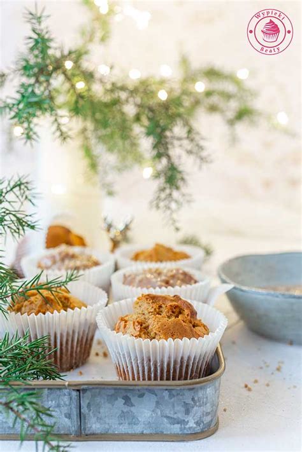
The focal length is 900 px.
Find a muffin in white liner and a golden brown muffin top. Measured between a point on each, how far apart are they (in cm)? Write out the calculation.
Muffin in white liner: pixel (161, 350), depth ≈ 52.1 cm
Golden brown muffin top: pixel (162, 318), depth ≈ 53.7 cm
Gap across the image ≈ 1.7 cm
Depth gap = 53.7 − 52.1 = 1.6 cm
Total distance = √(gap across the image² + depth gap²) = √(1.7² + 1.6²) = 2.3 cm
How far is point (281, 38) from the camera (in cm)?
58.3
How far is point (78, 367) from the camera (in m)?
0.597
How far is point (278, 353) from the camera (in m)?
0.631
